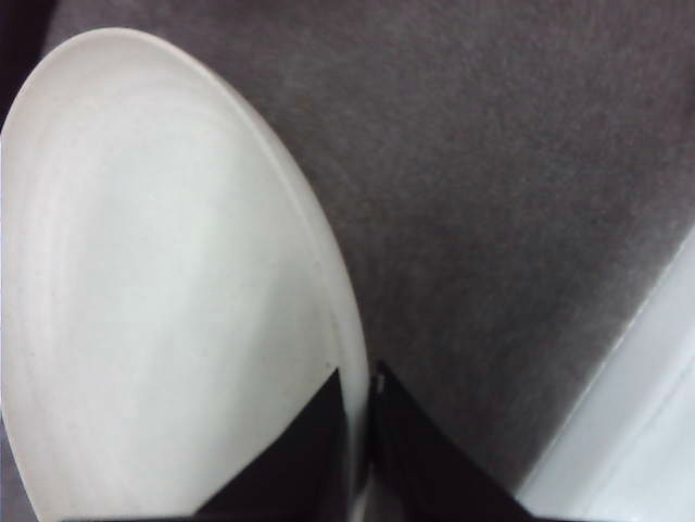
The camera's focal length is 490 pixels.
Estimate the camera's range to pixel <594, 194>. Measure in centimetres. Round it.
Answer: 15
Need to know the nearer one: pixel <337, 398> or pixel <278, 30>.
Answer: pixel <337, 398>
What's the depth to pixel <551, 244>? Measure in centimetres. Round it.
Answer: 16
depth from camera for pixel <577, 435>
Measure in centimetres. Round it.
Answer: 16
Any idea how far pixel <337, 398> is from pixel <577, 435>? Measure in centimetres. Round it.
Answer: 10
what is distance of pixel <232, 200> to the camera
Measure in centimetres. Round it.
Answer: 15
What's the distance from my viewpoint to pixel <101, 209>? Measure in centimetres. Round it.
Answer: 19
